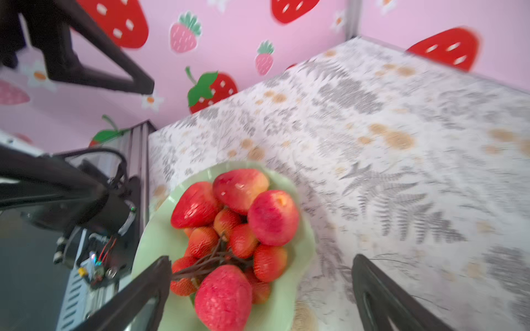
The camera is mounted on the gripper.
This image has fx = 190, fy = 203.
Operator: Turning the camera which way, left or right, would fail to move the strawberry at (451, 47) toward the centre of the frame?
[A] right
[B] left
Robot: [B] left
Operator: Moving from the strawberry at (451, 47) to the round fruit at (269, 255), does the horizontal pixel coordinate increase?
[A] yes
[B] no
Robot: [B] no
Operator: A robot reported the round fruit at (269, 255) as the less distant object compared with the strawberry at (451, 47). Was that report accurate?
[A] yes
[B] no
Robot: [A] yes
Operator: For which would a laser rangefinder at the camera measure a longer light flight time: the round fruit at (269, 255) or the strawberry at (451, 47)?
[A] the strawberry
[B] the round fruit
Robot: [A] the strawberry
